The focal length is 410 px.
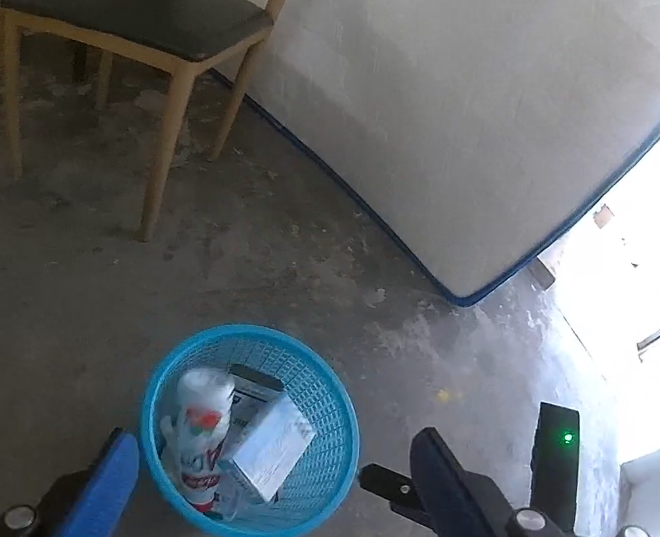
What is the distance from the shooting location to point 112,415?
0.524 m

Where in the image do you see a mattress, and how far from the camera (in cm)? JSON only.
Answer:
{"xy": [504, 81], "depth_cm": 79.5}

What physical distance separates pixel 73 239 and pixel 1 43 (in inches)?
31.04

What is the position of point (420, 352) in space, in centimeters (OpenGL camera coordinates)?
(20.8, -18.6, -91.4)

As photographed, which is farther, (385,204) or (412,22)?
(385,204)

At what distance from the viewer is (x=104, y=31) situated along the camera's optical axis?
44.4 cm

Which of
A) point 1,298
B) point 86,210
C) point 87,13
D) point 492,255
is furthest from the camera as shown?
point 492,255

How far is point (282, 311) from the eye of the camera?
793mm

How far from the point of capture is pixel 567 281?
166.3 centimetres

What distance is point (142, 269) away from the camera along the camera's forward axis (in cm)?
69.8

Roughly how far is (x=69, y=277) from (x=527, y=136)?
3.166 ft

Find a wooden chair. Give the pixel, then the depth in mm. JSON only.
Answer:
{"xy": [162, 21], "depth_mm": 494}

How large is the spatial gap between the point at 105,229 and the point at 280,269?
0.363 m

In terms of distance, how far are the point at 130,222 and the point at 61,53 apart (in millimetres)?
789

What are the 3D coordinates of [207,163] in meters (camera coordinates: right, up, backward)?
(-0.285, 0.258, -0.947)

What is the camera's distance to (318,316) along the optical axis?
82.9 cm

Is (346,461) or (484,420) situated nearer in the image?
(346,461)

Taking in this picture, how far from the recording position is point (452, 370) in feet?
3.076

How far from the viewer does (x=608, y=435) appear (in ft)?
4.042
